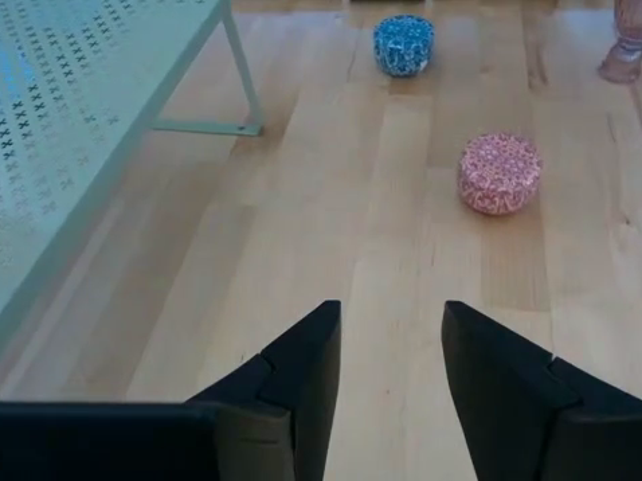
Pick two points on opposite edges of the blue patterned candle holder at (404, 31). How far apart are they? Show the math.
Physical size ≈ 5.8 cm
Edge pixels: (375, 45), (431, 45)
Size in pixels = 431 − 375 = 56 px
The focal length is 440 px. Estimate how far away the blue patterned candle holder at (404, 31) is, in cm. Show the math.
Depth = focal length × physical size / size in pixels = 440 × 5.8 / 56 = 45.6 cm
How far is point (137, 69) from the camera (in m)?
0.275
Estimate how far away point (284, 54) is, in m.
0.511
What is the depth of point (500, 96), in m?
0.438
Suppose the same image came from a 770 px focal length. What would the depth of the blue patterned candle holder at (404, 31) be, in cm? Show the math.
Depth = focal length × physical size / size in pixels = 770 × 5.8 / 56 = 79.8 cm
